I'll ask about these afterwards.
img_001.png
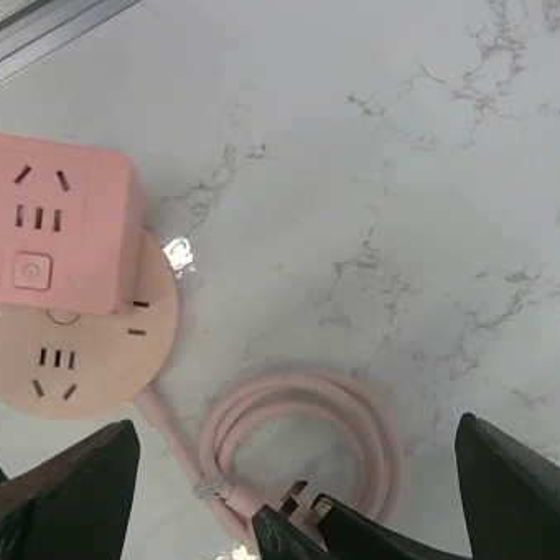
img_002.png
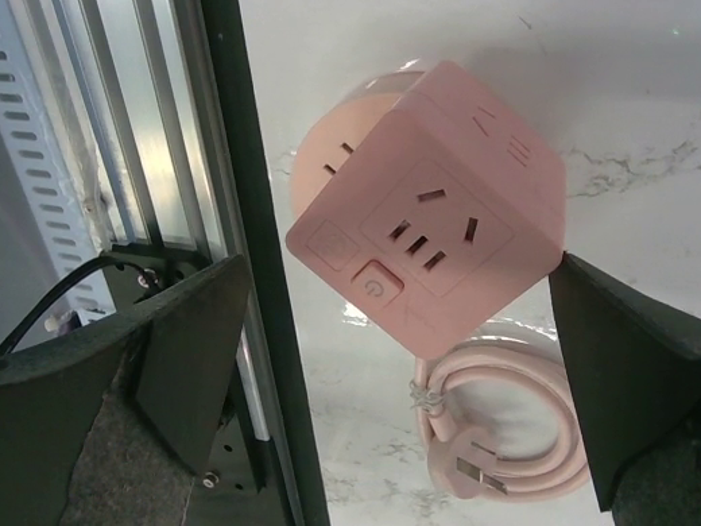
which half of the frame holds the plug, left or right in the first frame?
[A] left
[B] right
A

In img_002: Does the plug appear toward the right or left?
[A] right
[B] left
A

